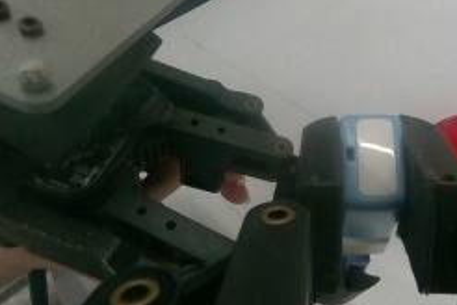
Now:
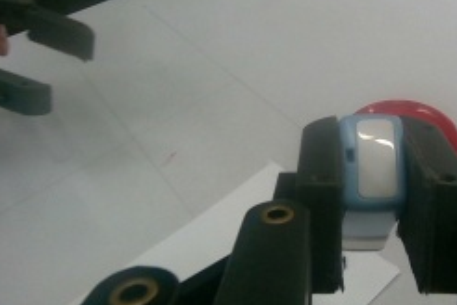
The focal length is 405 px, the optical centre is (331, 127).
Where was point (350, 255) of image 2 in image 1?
hidden
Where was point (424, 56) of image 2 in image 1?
out of view
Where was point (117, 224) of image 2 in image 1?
hidden
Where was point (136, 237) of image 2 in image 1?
hidden
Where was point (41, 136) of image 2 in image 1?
hidden
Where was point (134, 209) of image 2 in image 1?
hidden
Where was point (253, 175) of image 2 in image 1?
hidden
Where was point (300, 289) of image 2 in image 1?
on the gripper
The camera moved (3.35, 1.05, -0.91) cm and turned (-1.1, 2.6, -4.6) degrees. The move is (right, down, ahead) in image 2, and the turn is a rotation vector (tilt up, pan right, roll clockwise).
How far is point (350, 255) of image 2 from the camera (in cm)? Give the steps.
Match in image 1: hidden, so can't triangulate
Depth by eye ≈ 21.4 cm
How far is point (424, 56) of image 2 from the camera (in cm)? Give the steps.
Match in image 1: out of view, so can't triangulate
Depth by eye ≈ 33.1 cm
